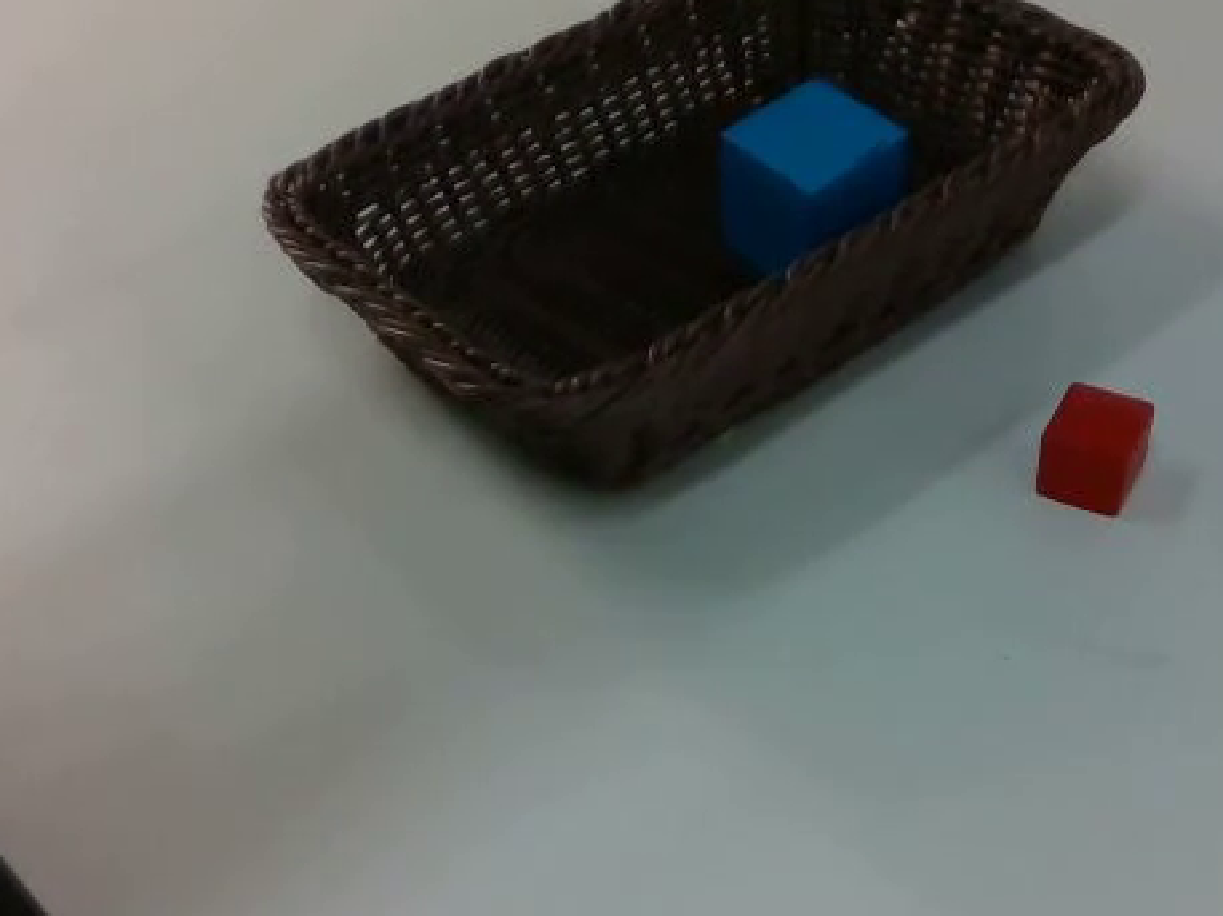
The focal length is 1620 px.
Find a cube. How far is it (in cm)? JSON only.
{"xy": [813, 169], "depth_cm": 58.0}
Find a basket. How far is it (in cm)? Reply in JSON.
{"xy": [436, 343], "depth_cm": 52.1}
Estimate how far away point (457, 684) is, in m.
0.52
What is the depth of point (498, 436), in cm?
59.4
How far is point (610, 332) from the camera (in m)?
0.62
